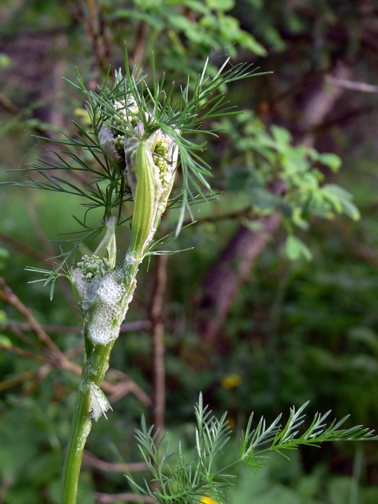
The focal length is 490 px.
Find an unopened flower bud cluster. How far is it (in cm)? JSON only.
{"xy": [120, 122], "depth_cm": 18.2}
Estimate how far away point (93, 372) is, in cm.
17.7
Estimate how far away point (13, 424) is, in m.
0.511
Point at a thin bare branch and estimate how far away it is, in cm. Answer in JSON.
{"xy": [159, 344], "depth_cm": 38.8}
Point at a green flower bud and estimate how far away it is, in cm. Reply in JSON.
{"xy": [149, 185], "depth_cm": 17.5}
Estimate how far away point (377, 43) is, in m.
0.502
